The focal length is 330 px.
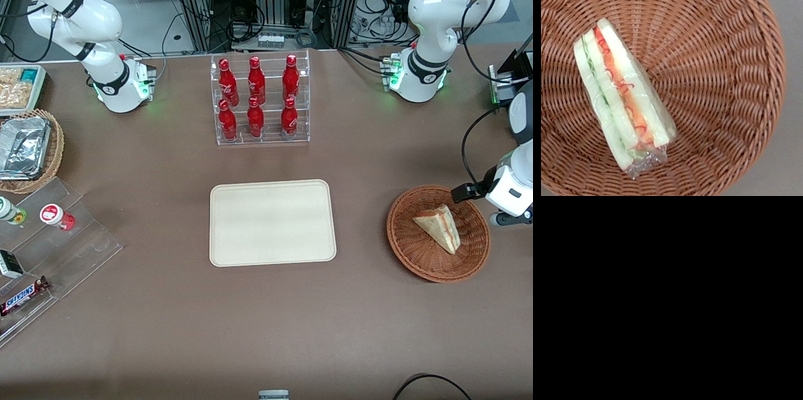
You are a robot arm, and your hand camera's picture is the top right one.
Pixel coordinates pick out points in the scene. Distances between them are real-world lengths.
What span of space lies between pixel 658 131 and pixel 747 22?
145 mm

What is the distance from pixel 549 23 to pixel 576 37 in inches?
1.25

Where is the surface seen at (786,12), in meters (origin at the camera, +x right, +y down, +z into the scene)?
(0.120, -0.091, 0.379)

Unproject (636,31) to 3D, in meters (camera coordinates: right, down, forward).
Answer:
(-0.038, -0.069, 0.351)

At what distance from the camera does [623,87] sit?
11.14 inches

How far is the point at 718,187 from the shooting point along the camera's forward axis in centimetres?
35.9

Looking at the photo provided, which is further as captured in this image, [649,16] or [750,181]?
[750,181]

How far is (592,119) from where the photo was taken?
0.369 metres

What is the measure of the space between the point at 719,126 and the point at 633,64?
14.2cm

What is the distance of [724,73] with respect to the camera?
0.372 metres

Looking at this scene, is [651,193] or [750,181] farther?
[750,181]

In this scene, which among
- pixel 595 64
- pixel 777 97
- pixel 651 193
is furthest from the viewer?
pixel 651 193

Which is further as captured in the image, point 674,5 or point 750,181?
point 750,181

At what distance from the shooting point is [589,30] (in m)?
0.347

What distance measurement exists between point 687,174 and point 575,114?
0.475 feet

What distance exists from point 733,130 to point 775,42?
104 mm

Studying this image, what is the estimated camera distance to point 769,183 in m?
0.427

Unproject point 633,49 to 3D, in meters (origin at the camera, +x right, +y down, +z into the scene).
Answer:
(-0.042, -0.052, 0.353)

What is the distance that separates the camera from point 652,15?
13.84 inches

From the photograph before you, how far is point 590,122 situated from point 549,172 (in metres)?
0.072

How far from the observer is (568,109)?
1.204 feet

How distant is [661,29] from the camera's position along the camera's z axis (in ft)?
1.164

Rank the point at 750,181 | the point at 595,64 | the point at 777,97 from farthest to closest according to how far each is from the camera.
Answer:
the point at 750,181 > the point at 777,97 > the point at 595,64
